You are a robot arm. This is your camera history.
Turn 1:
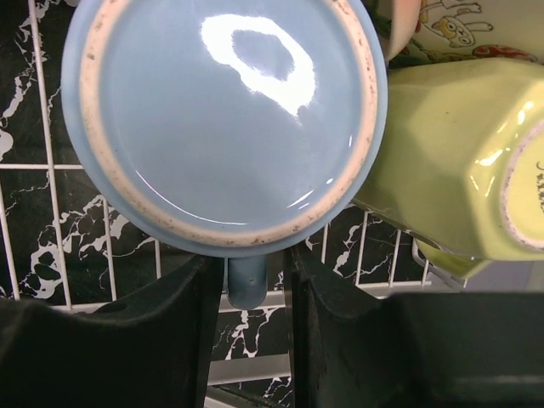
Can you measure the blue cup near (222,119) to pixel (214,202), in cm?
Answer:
2.4 centimetres.
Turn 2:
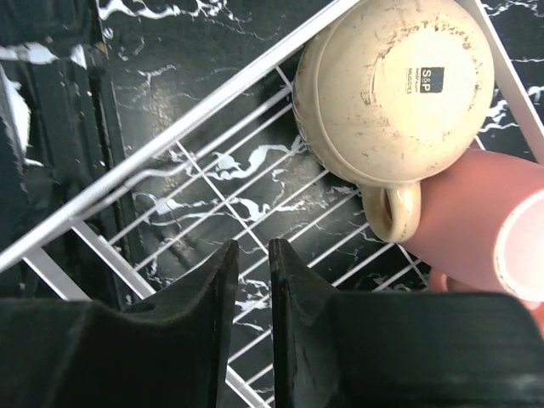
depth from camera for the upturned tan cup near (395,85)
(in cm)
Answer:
14.3 centimetres.
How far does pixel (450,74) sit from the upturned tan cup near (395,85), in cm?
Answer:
2.5 centimetres.
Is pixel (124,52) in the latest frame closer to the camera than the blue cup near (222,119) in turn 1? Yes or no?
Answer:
No.
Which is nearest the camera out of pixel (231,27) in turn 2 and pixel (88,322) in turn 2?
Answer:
Pixel (88,322) in turn 2.
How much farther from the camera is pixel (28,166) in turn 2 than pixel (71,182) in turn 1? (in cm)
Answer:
4.2 centimetres.
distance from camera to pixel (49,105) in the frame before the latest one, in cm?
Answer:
20.3 centimetres.
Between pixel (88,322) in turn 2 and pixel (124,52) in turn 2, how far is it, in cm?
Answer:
26.3 centimetres.
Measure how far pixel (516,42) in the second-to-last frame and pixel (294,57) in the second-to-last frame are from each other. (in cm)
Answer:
8.5 centimetres.
